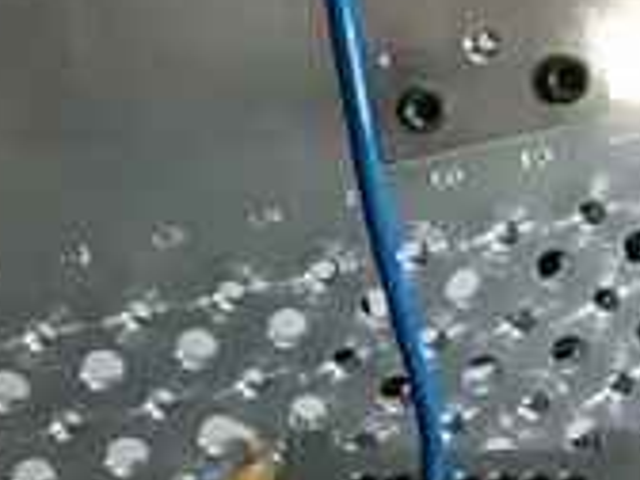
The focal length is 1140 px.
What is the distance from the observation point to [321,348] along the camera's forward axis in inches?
9.86

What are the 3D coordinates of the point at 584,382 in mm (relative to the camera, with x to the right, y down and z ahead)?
(60, 32, 254)

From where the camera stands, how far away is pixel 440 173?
24.6cm

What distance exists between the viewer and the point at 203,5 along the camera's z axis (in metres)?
0.240

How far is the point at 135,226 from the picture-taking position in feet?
0.806

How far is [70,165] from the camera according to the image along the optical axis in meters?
0.243

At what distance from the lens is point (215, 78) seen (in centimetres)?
24.2

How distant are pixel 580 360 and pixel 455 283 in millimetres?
35

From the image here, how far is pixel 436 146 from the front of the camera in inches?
9.46

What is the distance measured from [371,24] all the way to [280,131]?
0.095 feet

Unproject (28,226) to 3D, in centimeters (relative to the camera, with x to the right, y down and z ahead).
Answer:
(-5.9, -0.2, 24.5)

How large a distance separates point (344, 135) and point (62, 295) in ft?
0.222

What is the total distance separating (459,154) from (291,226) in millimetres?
39

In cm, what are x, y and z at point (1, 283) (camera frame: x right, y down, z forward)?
(-6.5, 0.9, 24.6)

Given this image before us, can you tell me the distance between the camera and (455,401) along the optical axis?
0.253 m

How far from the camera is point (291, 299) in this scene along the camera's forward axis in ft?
0.816

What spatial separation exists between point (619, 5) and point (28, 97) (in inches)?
4.82

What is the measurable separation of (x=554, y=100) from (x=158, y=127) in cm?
8.2
